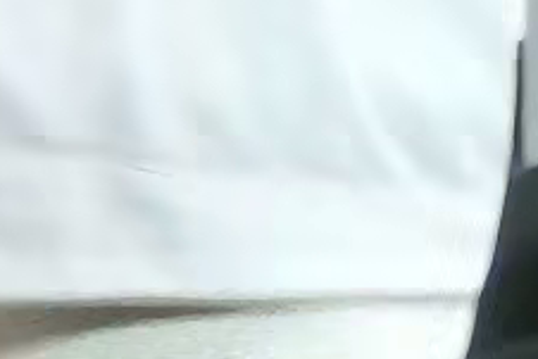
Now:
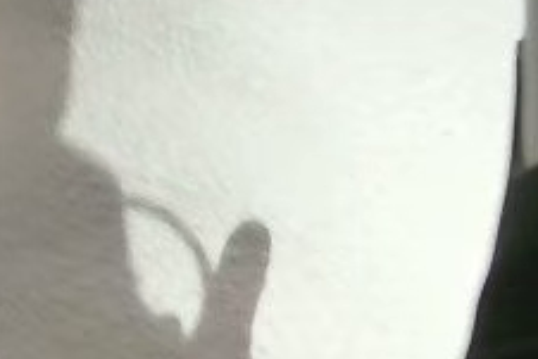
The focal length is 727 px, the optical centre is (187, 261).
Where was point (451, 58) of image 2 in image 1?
[463, 259]
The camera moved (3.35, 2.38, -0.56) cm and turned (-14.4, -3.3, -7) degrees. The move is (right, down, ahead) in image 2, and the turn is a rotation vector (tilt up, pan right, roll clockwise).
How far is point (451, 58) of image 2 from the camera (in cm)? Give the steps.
Same point in image 1: (463, 259)
Lens distortion: small
Without the rotation = (463, 259) rotated by (14.4, 3.3, 7) degrees = (530, 109)
Parallax in x = 530 - 451 = 79 px
Pixels from centre = 530 - 187 = 343 px
Depth = (focal length × move right - pixels from centre × move ahead) / parallax = (727 × 3.35 - 343 × (-0.56)) / 79 = (2435.45 - (-192.08)) / 79 = 2627.53 / 79 = 33.3 cm
